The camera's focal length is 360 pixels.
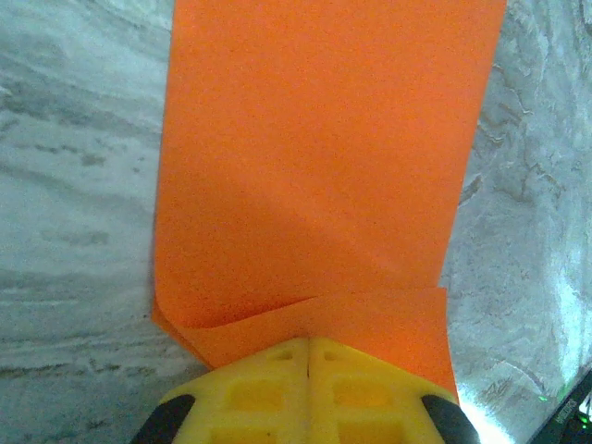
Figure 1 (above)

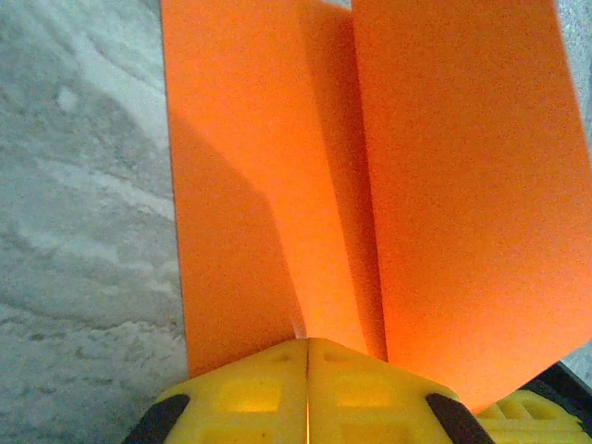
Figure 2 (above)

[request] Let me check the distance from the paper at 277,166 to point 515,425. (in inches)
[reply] 5.2 inches
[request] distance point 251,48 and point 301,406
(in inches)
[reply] 2.5 inches
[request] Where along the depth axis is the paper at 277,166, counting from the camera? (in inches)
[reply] 2.9 inches
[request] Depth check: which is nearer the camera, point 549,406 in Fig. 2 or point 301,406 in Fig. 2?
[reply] point 301,406 in Fig. 2
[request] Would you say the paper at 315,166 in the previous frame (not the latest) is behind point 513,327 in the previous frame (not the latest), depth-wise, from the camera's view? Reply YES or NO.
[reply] NO
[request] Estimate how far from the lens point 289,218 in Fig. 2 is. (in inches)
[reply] 3.1 inches
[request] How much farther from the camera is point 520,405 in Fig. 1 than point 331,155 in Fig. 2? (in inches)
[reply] 5.9 inches
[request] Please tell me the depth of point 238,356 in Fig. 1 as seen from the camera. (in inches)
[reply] 3.1 inches
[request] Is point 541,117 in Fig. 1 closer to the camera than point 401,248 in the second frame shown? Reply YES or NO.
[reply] NO
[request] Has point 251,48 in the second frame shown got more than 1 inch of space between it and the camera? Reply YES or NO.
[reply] YES
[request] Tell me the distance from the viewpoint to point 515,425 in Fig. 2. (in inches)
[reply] 5.2 inches
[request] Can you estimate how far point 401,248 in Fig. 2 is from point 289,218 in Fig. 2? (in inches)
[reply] 1.1 inches
